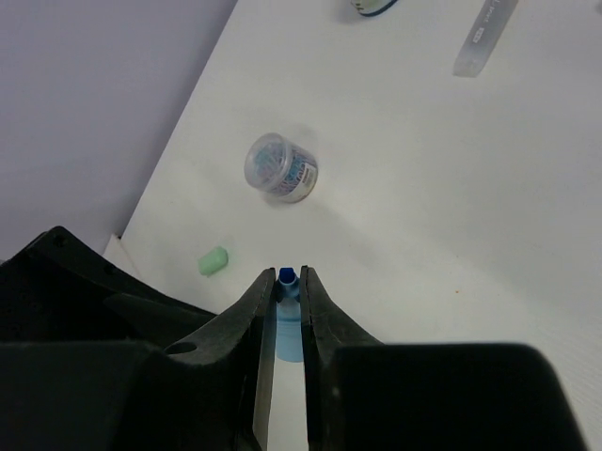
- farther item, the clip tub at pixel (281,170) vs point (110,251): point (110,251)
